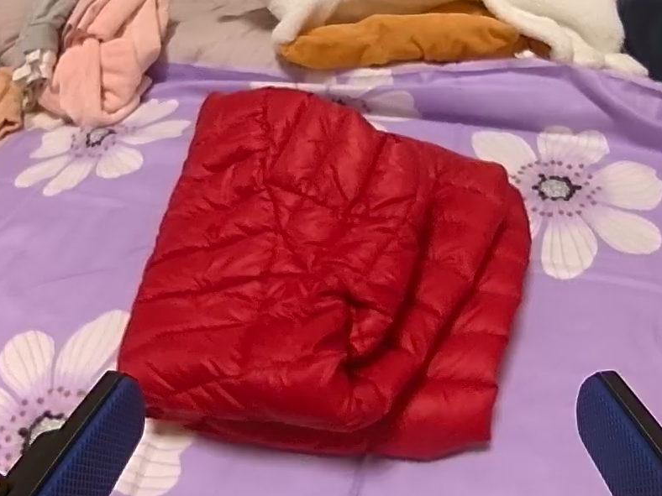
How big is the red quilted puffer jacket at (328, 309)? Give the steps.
Actual size ≈ 20.8 cm
Edge pixels: (287, 451), (382, 130)
Apparent size = √((382 − 287)² + (451 − 130)²) = 335 px
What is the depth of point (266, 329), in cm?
25.8
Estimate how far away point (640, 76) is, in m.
0.534
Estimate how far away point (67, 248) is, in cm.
48.2
